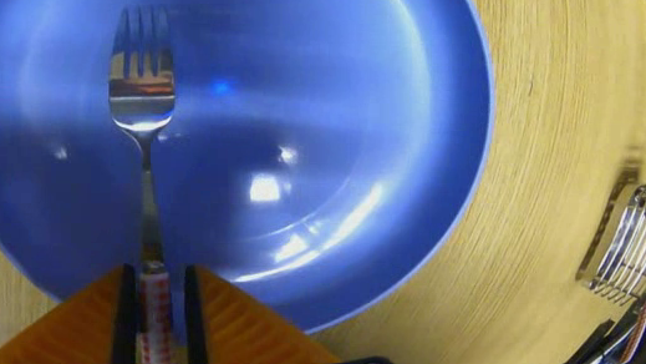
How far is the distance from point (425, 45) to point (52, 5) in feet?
0.507

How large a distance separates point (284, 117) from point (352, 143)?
0.107 ft

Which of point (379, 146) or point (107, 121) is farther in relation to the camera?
point (379, 146)

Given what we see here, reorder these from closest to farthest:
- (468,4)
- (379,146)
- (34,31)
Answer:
(34,31)
(468,4)
(379,146)

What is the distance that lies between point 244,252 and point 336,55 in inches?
3.98

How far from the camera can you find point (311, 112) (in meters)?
0.165

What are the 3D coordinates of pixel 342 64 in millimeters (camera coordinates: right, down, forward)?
(10, -54, 162)

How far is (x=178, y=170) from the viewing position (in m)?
0.153

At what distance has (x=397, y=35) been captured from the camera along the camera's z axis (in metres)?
0.164

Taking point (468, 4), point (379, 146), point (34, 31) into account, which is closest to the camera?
point (34, 31)

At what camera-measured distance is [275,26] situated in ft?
0.488

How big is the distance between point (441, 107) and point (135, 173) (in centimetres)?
13.2

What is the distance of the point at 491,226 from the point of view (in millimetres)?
232

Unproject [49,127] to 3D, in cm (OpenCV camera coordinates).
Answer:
(-10.2, -2.1, 12.7)

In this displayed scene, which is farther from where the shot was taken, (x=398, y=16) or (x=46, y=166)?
(x=398, y=16)

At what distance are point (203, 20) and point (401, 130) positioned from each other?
9.8 cm

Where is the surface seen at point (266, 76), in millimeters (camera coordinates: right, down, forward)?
(-21, -47, 154)

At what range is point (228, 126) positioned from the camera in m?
0.155

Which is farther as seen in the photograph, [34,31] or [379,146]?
[379,146]

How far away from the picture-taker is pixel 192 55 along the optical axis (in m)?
0.141

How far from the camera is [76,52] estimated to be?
0.406 feet

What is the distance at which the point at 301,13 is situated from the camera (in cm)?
15.0

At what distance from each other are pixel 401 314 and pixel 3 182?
21.8 cm
